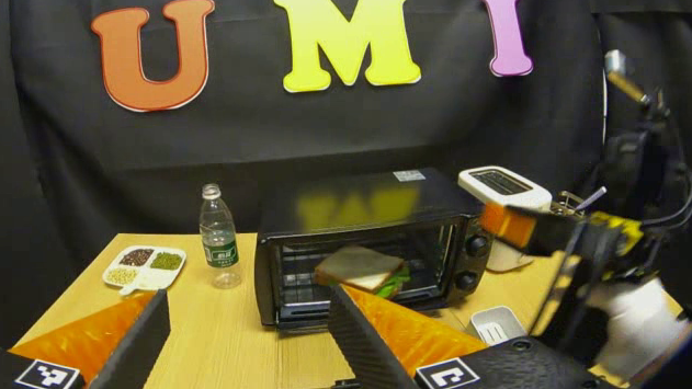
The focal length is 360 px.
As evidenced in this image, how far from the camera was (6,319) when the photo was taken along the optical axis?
53.0 centimetres

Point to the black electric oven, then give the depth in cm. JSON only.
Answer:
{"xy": [367, 237], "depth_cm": 45.3}

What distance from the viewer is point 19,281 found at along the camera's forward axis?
1.953ft

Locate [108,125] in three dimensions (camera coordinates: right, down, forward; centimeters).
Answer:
(-57.7, -18.1, 69.7)

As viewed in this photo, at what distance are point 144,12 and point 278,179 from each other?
576mm

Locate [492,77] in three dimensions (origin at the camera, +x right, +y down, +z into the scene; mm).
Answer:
(418, -332, 848)

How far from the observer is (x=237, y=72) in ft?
2.413

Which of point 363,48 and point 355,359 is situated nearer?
point 355,359

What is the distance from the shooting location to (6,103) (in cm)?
52.4

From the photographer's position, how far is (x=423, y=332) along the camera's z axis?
118mm

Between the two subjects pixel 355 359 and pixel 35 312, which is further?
pixel 35 312

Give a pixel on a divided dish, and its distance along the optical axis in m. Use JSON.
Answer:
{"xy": [145, 269], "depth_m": 0.594}

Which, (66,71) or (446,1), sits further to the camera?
(446,1)

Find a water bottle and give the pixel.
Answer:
(219, 239)

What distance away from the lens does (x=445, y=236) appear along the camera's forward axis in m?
0.523

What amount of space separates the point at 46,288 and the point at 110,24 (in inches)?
33.81

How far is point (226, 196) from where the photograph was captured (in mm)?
812

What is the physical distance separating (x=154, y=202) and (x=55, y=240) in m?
0.358

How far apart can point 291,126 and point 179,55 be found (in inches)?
13.18

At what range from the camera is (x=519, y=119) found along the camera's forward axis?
3.012ft
